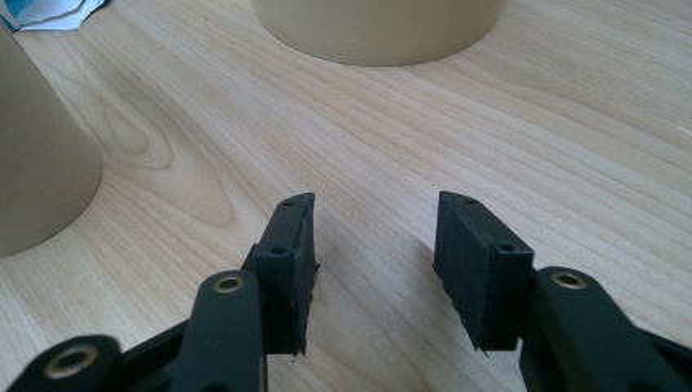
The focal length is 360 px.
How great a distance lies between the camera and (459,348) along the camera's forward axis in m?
0.097

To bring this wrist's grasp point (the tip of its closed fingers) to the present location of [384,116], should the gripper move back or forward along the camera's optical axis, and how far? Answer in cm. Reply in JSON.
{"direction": "forward", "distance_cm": 3.1}

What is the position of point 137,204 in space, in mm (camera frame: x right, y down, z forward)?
(-72, 3, 122)

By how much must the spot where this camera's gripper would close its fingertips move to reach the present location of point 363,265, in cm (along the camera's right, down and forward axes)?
(-0.3, 1.5, -0.2)

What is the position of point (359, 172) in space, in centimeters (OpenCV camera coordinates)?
(0.5, -0.8, 12.9)

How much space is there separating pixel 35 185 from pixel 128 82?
0.231 feet

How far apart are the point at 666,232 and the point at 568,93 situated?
0.215 ft

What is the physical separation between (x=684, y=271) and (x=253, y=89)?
0.541 ft

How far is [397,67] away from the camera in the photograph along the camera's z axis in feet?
0.522

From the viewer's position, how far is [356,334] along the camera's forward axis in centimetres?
9.9

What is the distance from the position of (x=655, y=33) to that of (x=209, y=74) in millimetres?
212

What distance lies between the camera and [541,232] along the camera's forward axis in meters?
0.115

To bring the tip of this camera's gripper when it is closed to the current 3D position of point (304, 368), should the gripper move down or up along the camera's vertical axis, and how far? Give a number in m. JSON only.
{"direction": "down", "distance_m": 0.040}

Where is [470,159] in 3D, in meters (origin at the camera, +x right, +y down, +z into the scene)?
(0.046, -0.014, 0.131)

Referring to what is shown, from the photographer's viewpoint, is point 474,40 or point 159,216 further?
point 474,40

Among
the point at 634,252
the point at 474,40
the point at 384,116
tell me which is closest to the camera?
the point at 634,252

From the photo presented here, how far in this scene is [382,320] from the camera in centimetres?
10.1

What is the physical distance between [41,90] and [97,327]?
71mm

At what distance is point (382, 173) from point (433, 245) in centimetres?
3.2

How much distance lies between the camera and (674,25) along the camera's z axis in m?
0.173

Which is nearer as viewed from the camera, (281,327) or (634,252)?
(281,327)

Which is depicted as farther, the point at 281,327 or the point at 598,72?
the point at 598,72

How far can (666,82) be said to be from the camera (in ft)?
0.498

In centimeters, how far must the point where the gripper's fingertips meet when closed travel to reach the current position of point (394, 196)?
1.5

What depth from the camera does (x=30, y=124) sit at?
10.0 centimetres

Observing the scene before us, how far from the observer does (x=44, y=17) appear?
181 millimetres

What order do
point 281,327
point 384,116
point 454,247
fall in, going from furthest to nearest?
point 384,116, point 454,247, point 281,327
